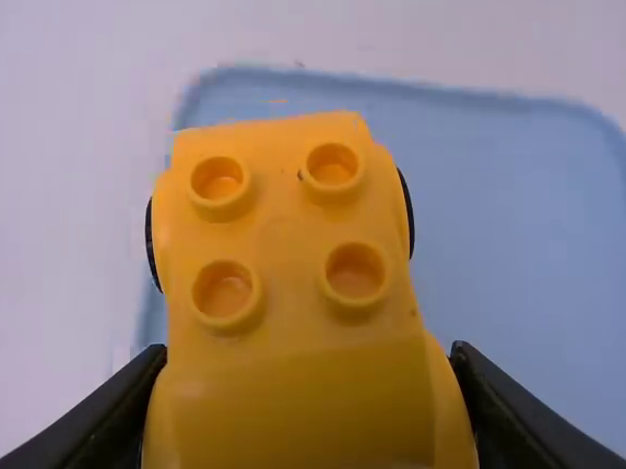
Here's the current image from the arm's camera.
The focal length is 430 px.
What move in the gripper's own frame would carry the fingertips to the plain-sided yellow block?
0.1 centimetres to the left, 2.1 centimetres up and 1.9 centimetres back to get there.
